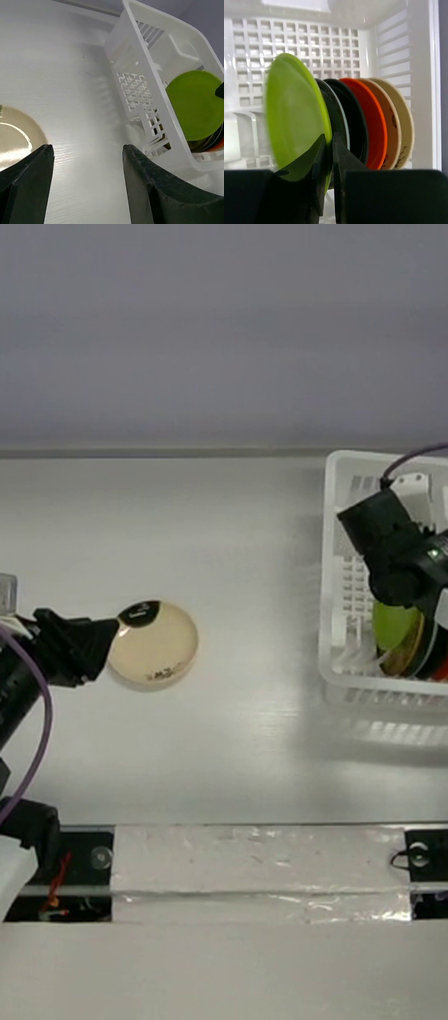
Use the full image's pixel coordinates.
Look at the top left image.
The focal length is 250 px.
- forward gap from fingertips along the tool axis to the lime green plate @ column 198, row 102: 10.5 in
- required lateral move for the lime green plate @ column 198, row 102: Right
